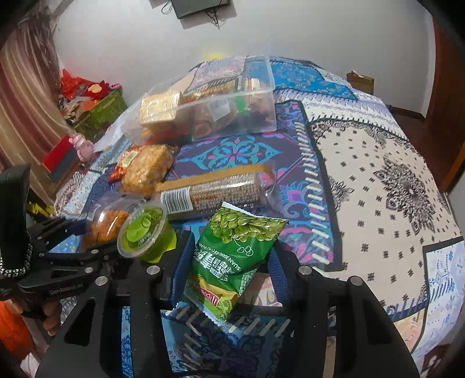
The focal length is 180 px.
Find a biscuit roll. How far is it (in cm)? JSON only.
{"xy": [214, 192], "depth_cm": 15.4}
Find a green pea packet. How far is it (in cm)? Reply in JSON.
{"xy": [232, 256], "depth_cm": 9.6}
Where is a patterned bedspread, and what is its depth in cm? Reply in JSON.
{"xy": [377, 174], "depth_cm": 13.8}
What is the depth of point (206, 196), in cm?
15.6
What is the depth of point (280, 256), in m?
0.086
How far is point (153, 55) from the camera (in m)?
1.090
